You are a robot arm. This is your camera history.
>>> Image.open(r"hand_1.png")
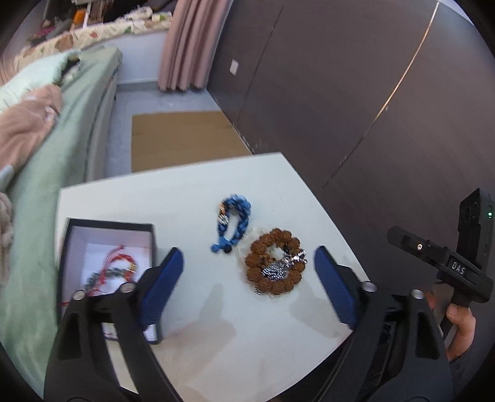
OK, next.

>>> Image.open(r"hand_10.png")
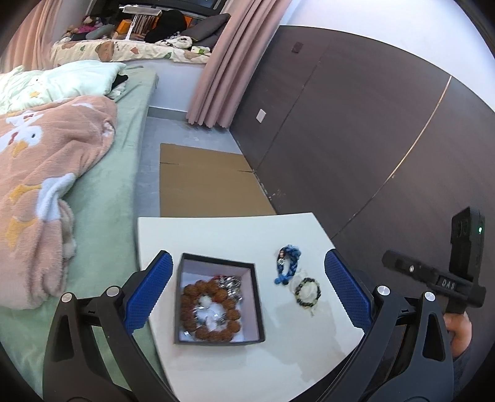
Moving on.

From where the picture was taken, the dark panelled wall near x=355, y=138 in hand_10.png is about 74.8 centimetres away.
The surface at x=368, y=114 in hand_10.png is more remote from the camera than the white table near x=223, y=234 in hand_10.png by 32.8 centimetres.
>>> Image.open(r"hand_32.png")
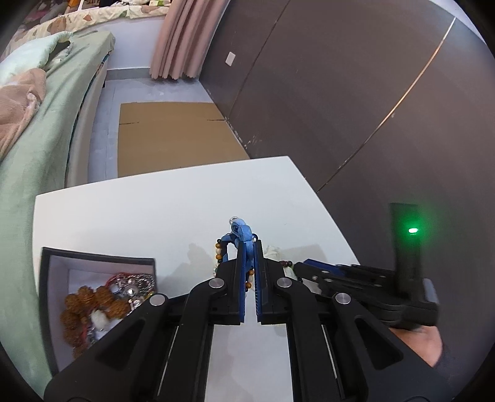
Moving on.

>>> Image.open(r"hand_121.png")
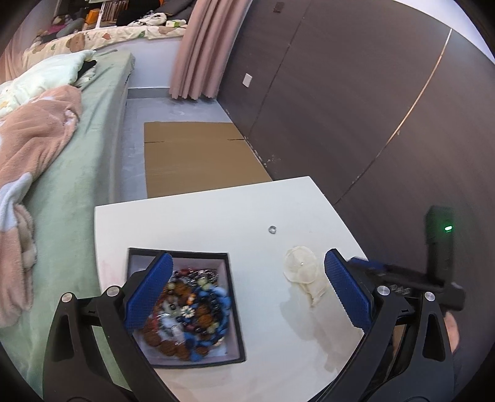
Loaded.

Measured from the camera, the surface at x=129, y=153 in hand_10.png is 41.3 centimetres away.
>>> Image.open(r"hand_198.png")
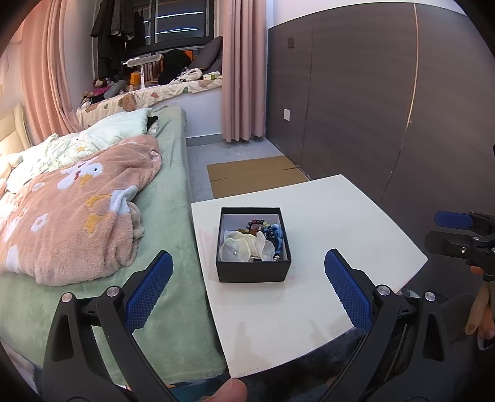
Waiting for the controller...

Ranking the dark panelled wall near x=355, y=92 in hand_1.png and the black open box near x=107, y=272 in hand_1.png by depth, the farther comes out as the dark panelled wall.
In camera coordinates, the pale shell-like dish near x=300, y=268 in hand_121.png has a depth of 27.7 centimetres.
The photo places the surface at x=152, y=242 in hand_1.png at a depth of 16.5 centimetres.
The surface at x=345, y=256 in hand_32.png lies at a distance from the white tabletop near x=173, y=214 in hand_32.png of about 27.3 centimetres.
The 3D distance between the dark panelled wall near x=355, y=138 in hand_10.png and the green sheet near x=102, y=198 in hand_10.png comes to 94.5 centimetres.
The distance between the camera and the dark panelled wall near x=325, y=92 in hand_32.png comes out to 61.4 centimetres.
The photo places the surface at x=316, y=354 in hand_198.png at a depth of 19.1 centimetres.
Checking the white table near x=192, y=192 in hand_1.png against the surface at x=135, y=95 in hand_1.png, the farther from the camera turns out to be the surface at x=135, y=95 in hand_1.png.
